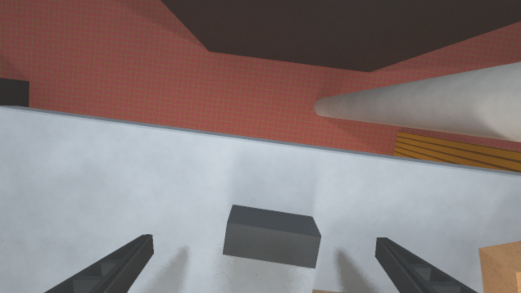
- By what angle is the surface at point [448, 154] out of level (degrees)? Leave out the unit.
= 90
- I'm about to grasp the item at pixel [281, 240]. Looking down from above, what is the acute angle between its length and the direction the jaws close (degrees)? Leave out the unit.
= 9
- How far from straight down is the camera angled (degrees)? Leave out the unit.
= 9
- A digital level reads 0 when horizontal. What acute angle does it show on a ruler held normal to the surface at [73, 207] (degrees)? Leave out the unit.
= 90
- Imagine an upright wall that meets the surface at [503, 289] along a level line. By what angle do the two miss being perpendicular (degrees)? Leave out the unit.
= 90
